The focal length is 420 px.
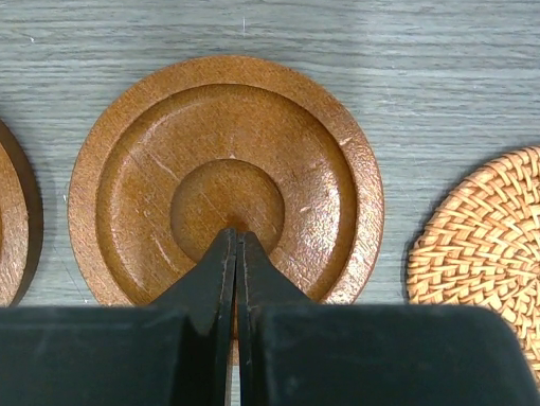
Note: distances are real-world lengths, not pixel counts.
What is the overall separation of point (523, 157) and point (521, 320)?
0.06 meters

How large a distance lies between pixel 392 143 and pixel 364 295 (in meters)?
0.06

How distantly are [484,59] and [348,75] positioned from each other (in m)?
0.05

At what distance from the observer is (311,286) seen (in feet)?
0.50

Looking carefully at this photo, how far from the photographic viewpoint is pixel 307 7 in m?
0.14

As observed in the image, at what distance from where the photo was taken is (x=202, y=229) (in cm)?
14.8

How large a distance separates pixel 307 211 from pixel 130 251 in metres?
0.06

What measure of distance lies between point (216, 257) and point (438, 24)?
0.373 feet

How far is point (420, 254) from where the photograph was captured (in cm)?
15.9

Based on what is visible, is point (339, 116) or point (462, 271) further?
point (462, 271)

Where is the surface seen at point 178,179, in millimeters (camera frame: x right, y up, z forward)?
(-32, 8, 143)

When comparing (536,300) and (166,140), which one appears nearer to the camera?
(166,140)

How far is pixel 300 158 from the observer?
145 mm

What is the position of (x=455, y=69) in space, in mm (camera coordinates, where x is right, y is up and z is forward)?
(67, 48, 153)

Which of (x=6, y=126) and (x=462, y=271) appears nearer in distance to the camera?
(x=6, y=126)

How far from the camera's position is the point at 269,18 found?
0.14 meters

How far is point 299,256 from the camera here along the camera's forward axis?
5.96 inches

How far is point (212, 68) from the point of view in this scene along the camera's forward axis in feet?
0.44

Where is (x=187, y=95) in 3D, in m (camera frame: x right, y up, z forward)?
(-0.028, 0.036, 0.137)

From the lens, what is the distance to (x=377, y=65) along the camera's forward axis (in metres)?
0.15

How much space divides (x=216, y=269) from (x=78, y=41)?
9.6 cm
